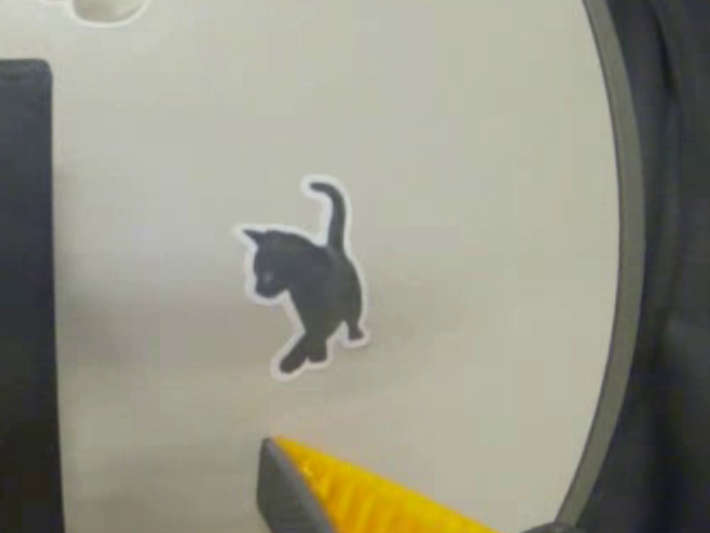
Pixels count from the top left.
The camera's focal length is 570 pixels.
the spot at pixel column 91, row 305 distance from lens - 12.3 cm
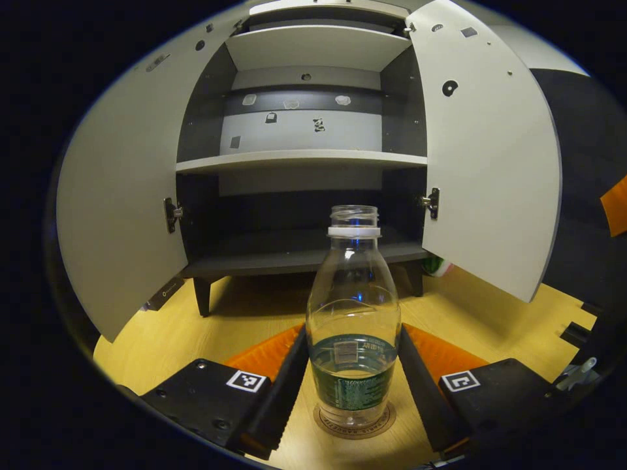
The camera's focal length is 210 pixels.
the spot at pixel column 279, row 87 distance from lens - 50.7 cm
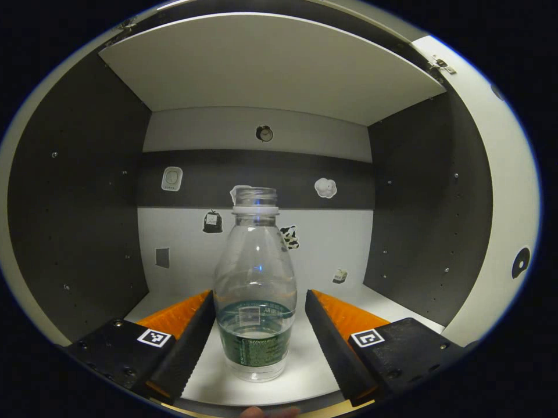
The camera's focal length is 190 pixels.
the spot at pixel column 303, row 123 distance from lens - 35.3 cm
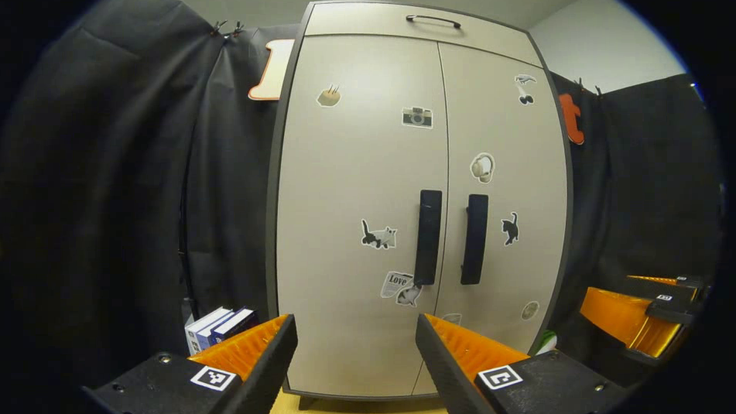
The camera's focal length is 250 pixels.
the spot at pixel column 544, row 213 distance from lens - 33.2 cm
